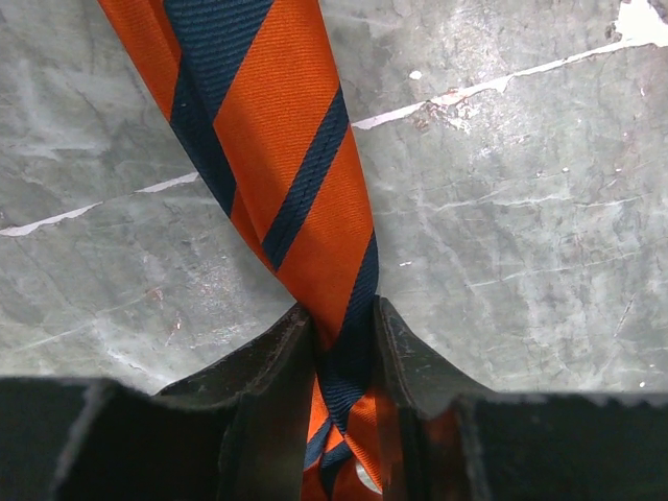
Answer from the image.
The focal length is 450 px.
Q: I want the one farther from the camera, point <642, 249> or point <198, 44>.
[A] point <198, 44>
[B] point <642, 249>
A: B
Q: camera to point <282, 147> longer than camera to point <623, 181>?
[A] Yes
[B] No
A: B
Q: Point <660, 260> nearer to the lens than point <590, 110>?
[A] Yes
[B] No
A: B
